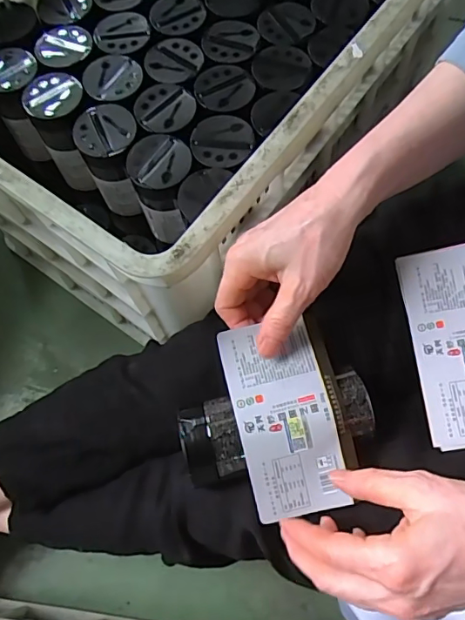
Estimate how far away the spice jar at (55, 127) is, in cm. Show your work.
Opposite edges: (57, 72), (73, 189)
Real span: about 13.5 cm
Span in pixels = sqrt((73 - 57)^2 + (189 - 72)^2) = 118 px
Focal length: about 500 px
Distance from the camera = focal length * real span / span in pixels = 500 * 13.5 / 118 = 57.2 cm
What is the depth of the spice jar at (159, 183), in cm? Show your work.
Opposite edges: (170, 135), (161, 242)
Real span: about 11.5 cm
Span in pixels = sqrt((170 - 161)^2 + (242 - 135)^2) = 107 px
Distance from the camera = focal length * real span / span in pixels = 500 * 11.5 / 107 = 53.7 cm
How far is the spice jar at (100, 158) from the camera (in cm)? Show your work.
Opposite edges: (114, 104), (114, 213)
Real span: about 12.1 cm
Span in pixels = 213 - 104 = 109 px
Distance from the camera = focal length * real span / span in pixels = 500 * 12.1 / 109 = 55.5 cm
